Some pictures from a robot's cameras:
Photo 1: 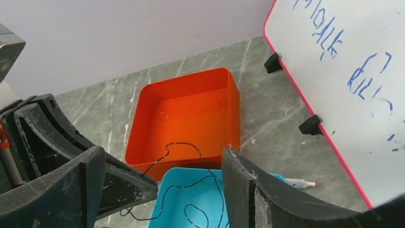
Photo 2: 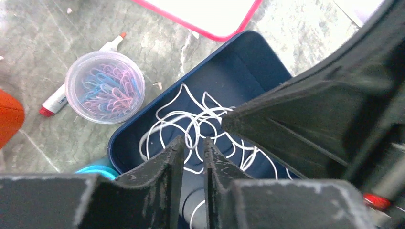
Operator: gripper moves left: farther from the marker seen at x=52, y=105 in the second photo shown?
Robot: No.
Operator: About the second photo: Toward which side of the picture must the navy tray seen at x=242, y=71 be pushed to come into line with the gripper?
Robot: Left.
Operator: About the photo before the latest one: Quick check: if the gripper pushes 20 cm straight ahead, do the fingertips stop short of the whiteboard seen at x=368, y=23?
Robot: Yes.
